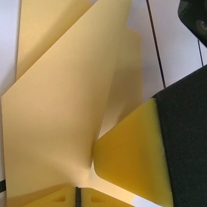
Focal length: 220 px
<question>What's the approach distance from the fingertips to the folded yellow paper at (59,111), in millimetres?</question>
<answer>23 millimetres.</answer>
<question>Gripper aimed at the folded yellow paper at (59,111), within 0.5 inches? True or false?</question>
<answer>False.</answer>
